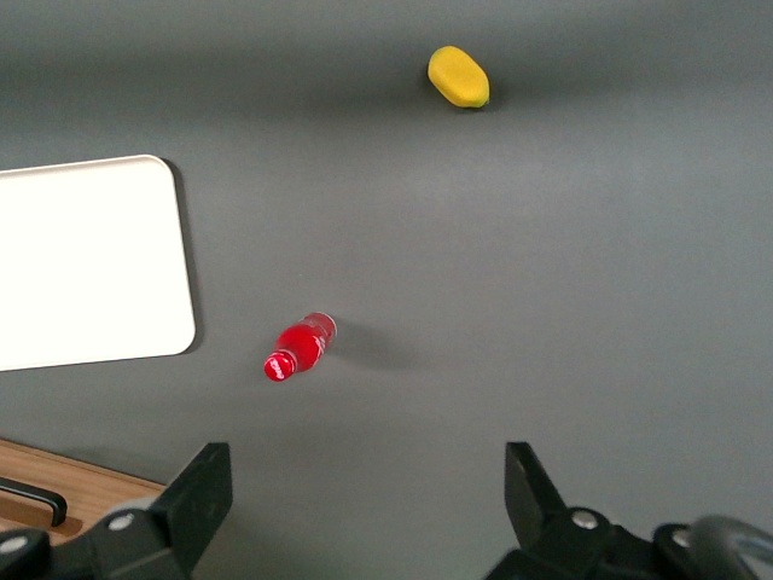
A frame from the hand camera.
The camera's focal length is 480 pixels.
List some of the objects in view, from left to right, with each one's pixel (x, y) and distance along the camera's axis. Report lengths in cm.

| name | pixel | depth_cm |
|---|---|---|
| red bottle | [302, 344] | 49.2 |
| yellow mango | [457, 76] | 53.3 |

